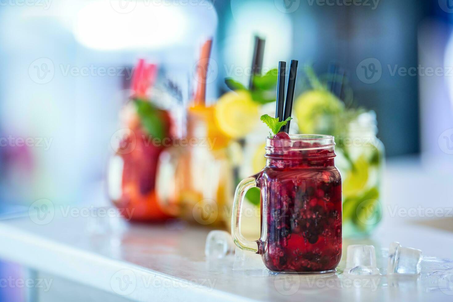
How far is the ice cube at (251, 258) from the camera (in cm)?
110.8
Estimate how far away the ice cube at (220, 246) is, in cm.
117.2
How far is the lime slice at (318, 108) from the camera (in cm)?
126.8
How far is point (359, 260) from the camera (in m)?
1.08
